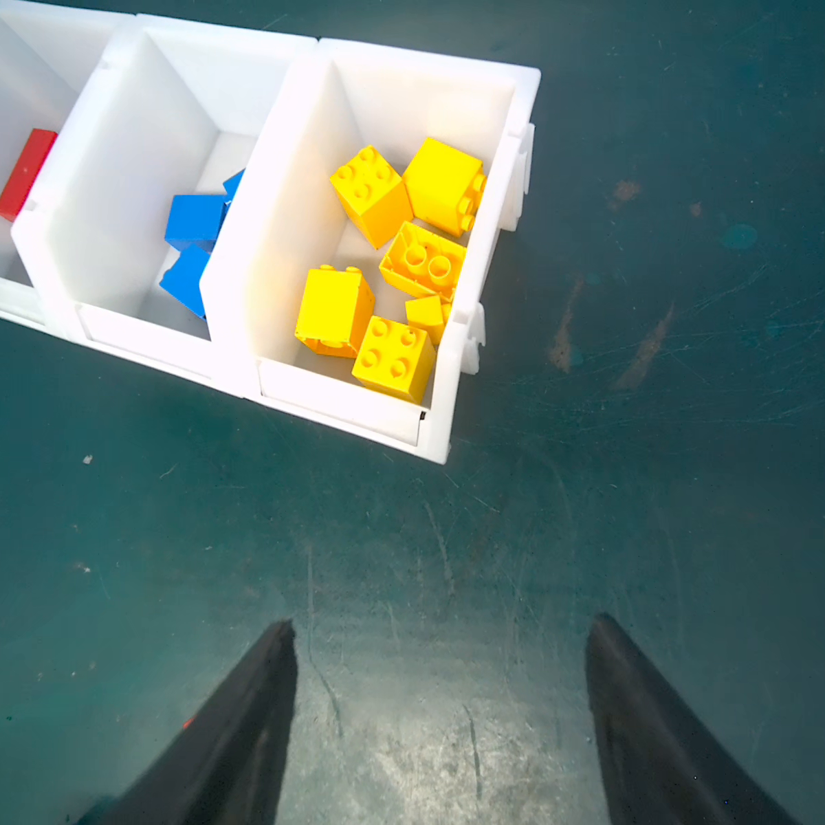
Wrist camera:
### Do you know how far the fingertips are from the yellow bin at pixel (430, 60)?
Around 0.263m to the yellow bin at pixel (430, 60).

